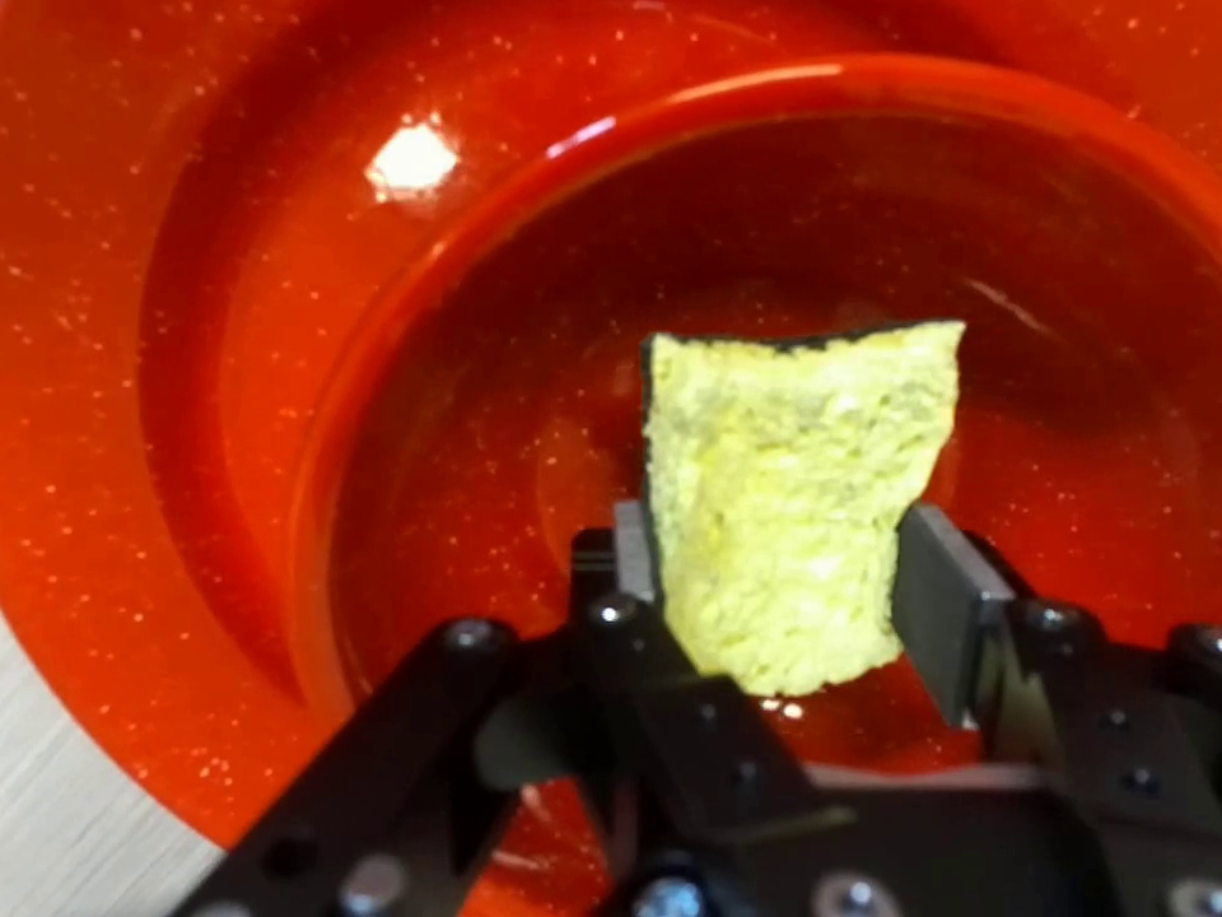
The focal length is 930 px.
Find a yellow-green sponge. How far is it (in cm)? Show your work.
Location: (798, 498)
Opposite edges: (802, 342), (815, 691)
Size in the image = sqrt((815 - 802)^2 + (691 - 342)^2) = 349 px
Actual size: about 6.2 cm
Distance from the camera = focal length * actual size / size in the image = 930 * 6.2 / 349 = 16.5 cm
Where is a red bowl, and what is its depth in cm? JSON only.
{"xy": [1167, 383], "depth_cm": 16.4}
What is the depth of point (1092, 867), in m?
0.08
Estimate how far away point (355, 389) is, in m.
0.14
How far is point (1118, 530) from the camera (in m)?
0.18
